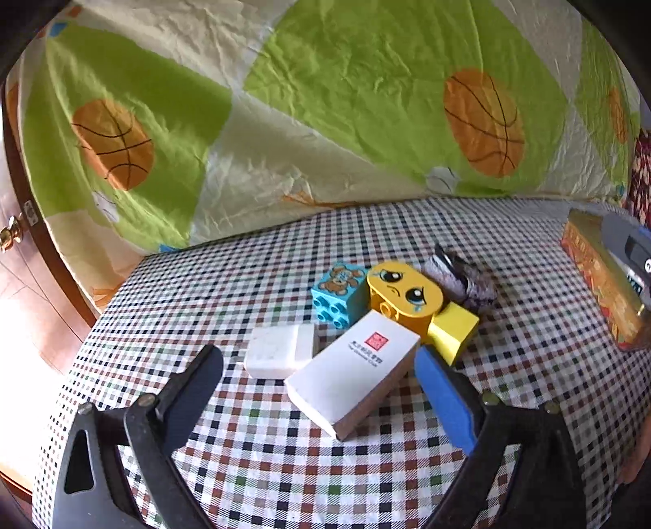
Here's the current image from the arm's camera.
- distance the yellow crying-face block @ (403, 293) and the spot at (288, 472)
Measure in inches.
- 5.4 inches
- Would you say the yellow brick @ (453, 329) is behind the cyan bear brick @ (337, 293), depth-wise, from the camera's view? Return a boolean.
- false
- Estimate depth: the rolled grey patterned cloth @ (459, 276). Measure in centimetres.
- 16.5 centimetres
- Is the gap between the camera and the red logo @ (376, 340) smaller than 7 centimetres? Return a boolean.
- false
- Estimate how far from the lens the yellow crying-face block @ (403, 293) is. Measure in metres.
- 0.163 metres
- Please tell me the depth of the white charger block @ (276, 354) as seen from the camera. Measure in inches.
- 6.2 inches
